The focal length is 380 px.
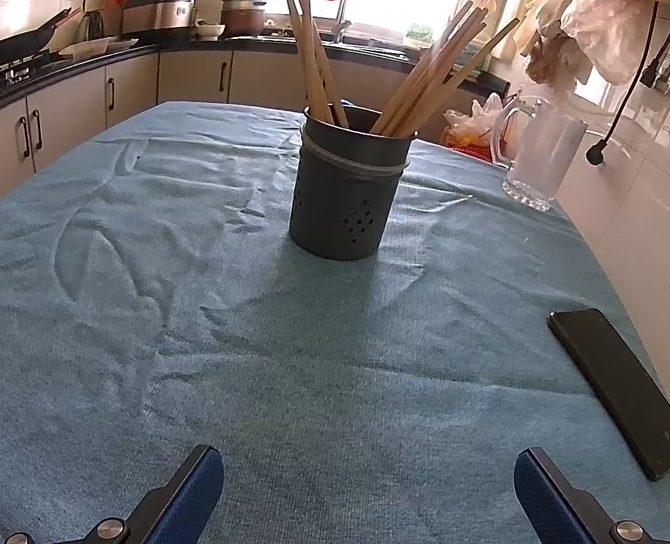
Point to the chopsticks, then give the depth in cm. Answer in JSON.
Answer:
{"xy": [314, 52], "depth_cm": 24.4}

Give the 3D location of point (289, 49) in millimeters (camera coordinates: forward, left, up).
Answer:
(1317, 195, 896)

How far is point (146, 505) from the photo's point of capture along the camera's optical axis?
70 mm

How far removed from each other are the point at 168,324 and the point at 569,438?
256 millimetres

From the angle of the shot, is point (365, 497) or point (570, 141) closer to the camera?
point (365, 497)

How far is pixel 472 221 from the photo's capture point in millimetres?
393

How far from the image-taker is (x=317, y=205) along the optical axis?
26.7cm

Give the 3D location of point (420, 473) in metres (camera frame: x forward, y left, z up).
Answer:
(0.159, -0.040, -0.096)

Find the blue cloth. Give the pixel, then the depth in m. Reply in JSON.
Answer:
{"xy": [314, 361], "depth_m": 0.207}

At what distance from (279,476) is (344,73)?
4.881 ft

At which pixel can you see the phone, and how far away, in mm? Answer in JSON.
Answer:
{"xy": [620, 389], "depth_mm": 217}

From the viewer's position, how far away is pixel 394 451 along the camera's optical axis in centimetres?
16.8

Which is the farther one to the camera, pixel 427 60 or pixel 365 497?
pixel 427 60

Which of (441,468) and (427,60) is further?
(427,60)

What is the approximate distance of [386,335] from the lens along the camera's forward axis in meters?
0.23

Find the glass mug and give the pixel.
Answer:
[543,160]

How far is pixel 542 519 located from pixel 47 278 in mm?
314

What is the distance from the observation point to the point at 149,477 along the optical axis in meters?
0.14

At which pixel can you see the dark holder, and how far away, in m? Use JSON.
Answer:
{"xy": [348, 194], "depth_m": 0.254}

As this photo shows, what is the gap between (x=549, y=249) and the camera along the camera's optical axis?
391 millimetres

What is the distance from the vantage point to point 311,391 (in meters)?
0.19

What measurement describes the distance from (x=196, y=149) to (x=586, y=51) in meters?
0.70
